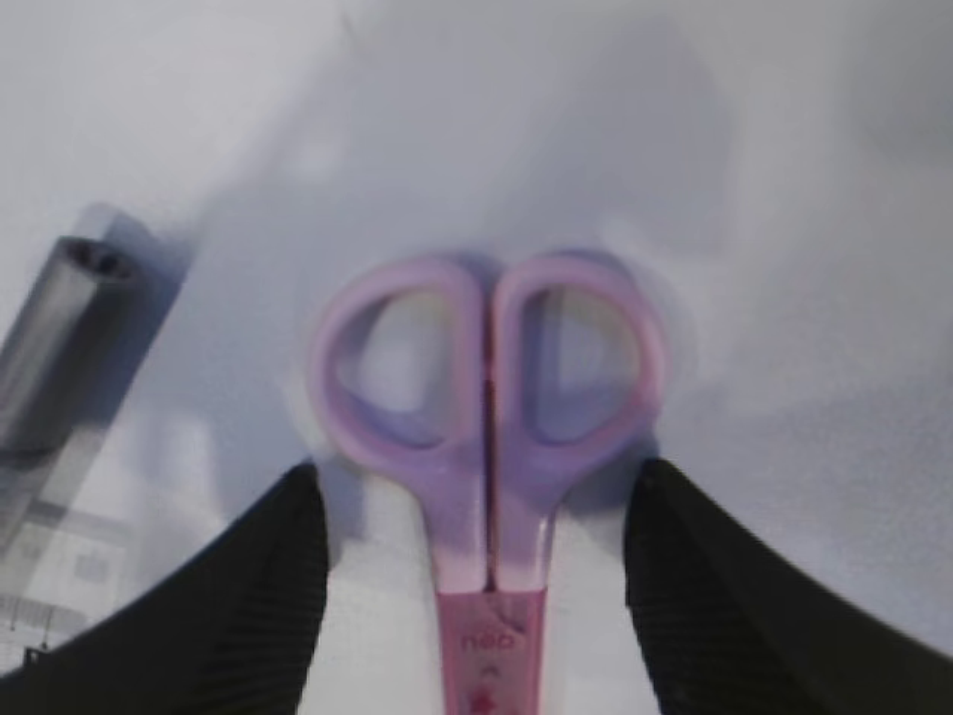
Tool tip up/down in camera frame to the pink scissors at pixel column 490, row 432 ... Up.
